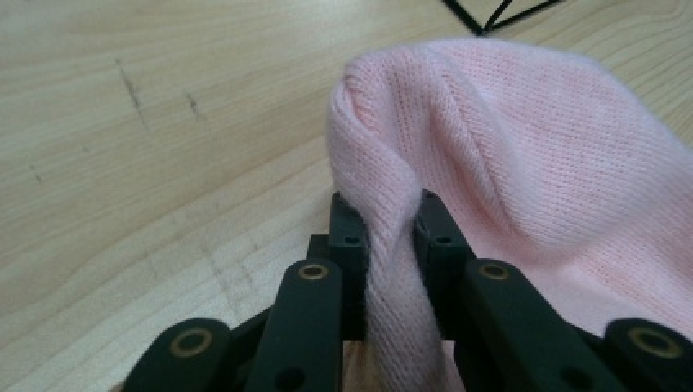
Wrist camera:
Report the depth value at the point at <648, 258>.
=> Estimated at 12.3 centimetres.
Estimate depth: the point at <348, 118>.
=> About 9.6 centimetres.
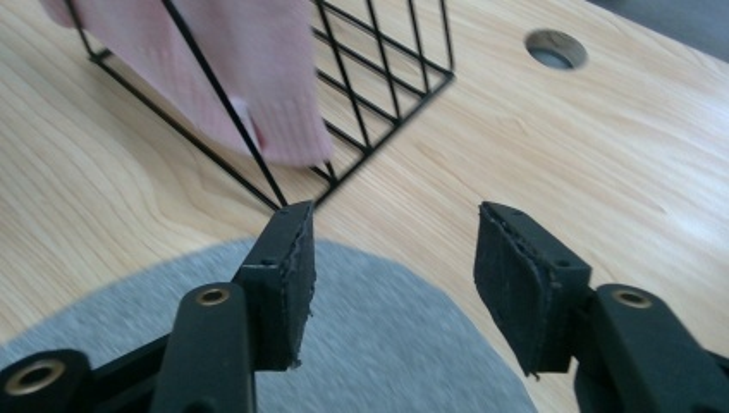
Report the depth value at the point at <569, 167>.
=> Estimated at 23.3 centimetres.
Estimate depth: the point at <551, 126>.
=> About 25.0 centimetres.
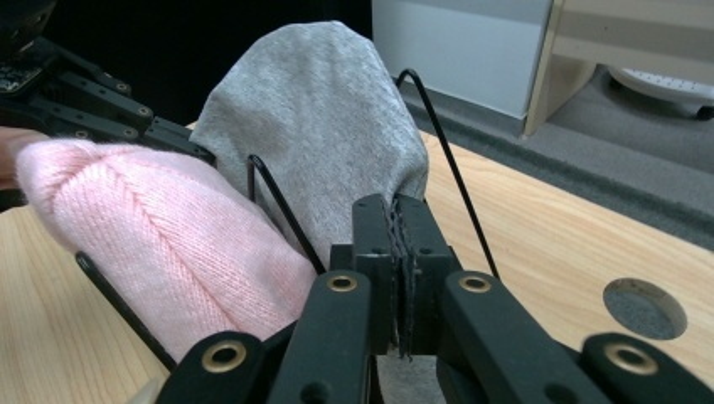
Report the depth value at the point at <224, 170>.
=> Estimated at 21.7 centimetres.
Estimate depth: the point at <223, 201>.
=> About 12.5 centimetres.
